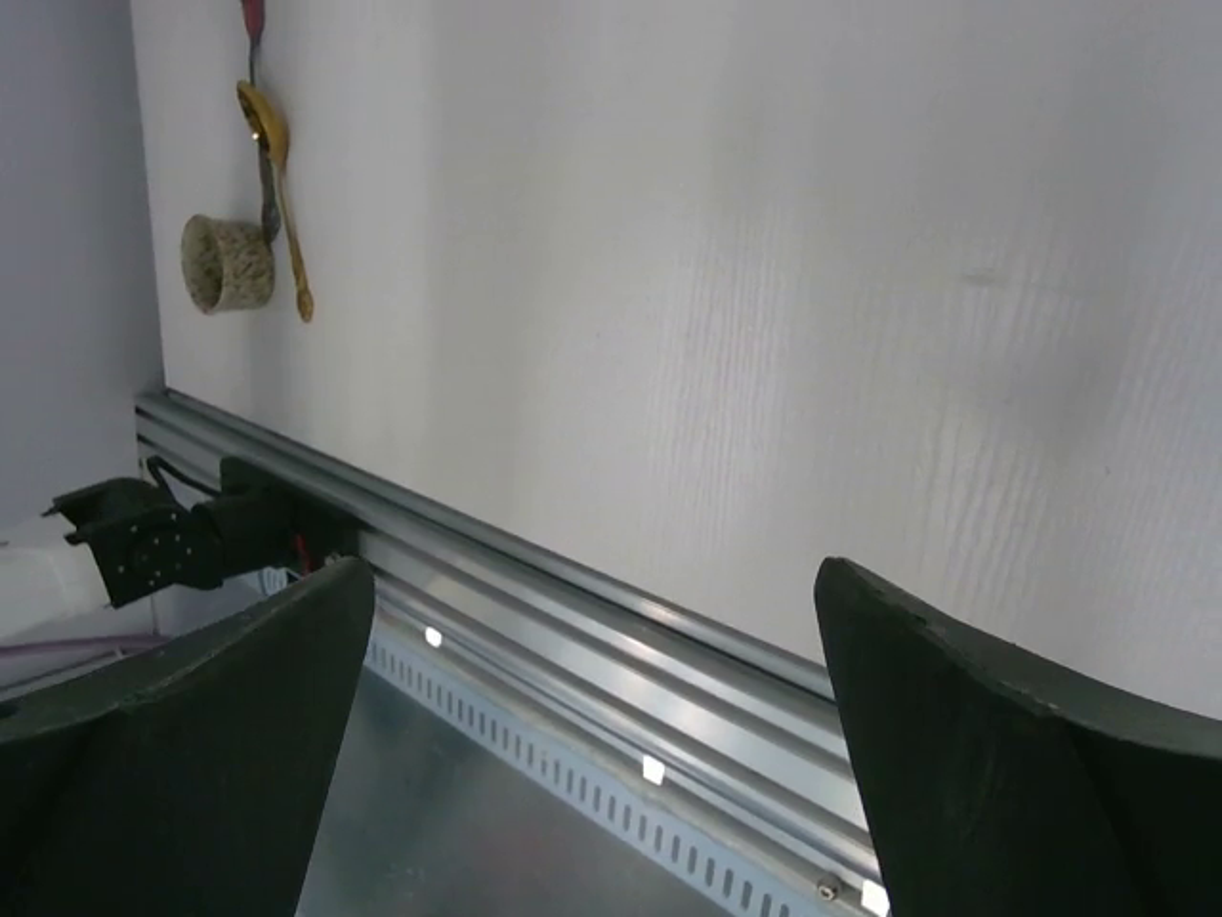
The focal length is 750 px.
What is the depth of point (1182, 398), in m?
0.230
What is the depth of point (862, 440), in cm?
29.7
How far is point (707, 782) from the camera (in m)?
0.383
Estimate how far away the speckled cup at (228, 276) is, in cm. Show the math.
True span ≈ 6.5 cm
Edges: (228, 220), (228, 310)
Apparent span = 310 - 220 = 90 px
Distance from the camera = focal length * true span / apparent span = 750 * 6.5 / 90 = 54.2 cm
